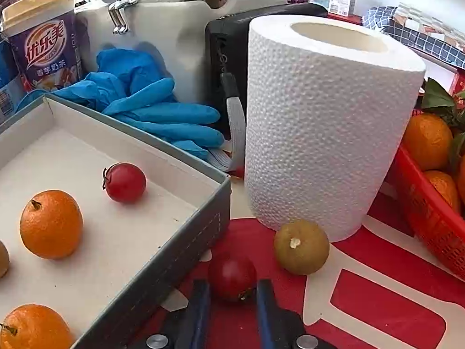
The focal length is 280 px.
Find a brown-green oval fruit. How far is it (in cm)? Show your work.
Pixel: (300, 242)
Edge pixels: (276, 260), (326, 235)
Size in the image = √((326 − 276)² + (260 − 235)²) = 56 px
Real size ≈ 2.5 cm
Distance = focal length × real size / size in the image = 280 × 2.5 / 56 = 12.5 cm
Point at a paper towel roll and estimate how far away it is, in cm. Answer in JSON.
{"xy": [333, 91], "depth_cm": 8.4}
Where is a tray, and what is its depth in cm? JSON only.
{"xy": [134, 252], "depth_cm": 13.9}
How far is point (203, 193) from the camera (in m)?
0.14
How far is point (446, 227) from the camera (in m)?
0.10
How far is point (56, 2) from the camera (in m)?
0.16
